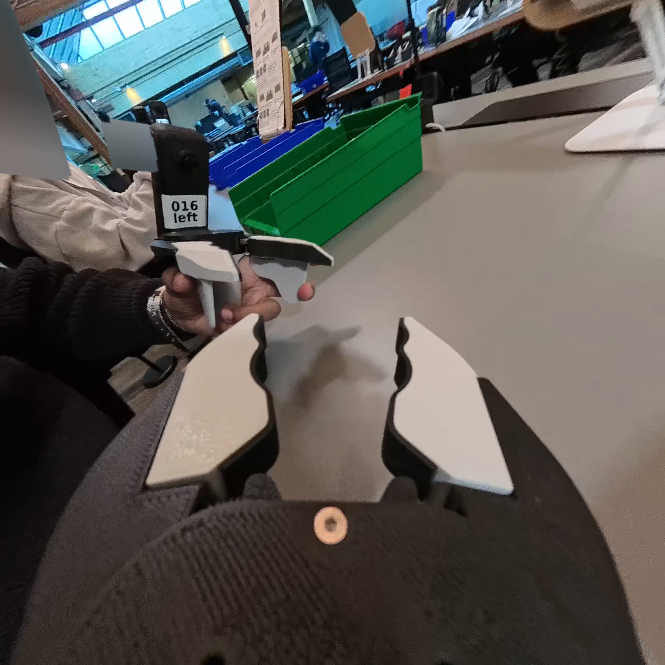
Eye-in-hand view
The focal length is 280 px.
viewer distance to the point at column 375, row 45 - 214.2 centimetres
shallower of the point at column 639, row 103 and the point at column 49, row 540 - the point at column 49, row 540
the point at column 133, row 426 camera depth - 7.2 centimetres
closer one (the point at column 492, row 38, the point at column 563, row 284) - the point at column 563, row 284
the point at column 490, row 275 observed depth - 25.0 centimetres
